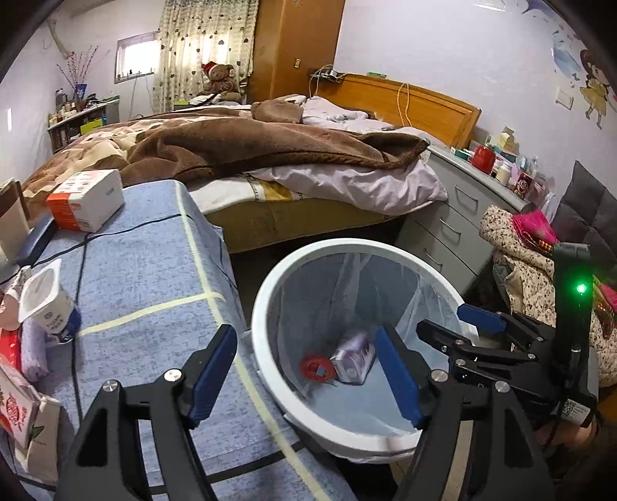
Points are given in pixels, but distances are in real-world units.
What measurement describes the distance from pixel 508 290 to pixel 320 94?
1964 mm

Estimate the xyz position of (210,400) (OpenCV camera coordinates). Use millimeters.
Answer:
(-36, 51, 75)

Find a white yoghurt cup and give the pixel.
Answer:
(46, 305)

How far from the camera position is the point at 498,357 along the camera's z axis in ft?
0.362

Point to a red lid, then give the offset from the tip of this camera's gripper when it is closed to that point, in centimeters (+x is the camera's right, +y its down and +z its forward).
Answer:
(316, 368), offset (1.7, 11.0, 18.2)

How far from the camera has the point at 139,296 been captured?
19.3 cm

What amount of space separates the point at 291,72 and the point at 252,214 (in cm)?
169.5

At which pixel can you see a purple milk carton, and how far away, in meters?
[353, 362], 0.304 meters

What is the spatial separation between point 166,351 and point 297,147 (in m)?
0.593

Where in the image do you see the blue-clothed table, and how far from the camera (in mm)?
(147, 278), 211 mm

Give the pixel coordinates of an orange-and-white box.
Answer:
(87, 199)

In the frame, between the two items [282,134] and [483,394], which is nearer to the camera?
[483,394]

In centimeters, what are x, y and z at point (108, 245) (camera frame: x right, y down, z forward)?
(-25.7, -2.7, 23.3)

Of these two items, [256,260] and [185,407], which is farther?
[256,260]

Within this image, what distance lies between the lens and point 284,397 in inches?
5.90

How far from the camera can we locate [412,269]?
11.24 inches

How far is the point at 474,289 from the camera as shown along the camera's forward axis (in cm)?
67.3

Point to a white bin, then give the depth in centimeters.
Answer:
[266,301], 20.9 centimeters

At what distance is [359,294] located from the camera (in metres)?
0.336

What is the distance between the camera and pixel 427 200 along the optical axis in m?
0.719

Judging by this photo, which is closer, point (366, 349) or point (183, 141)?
point (366, 349)

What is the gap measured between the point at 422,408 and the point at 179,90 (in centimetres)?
276.8

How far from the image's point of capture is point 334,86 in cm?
147.5
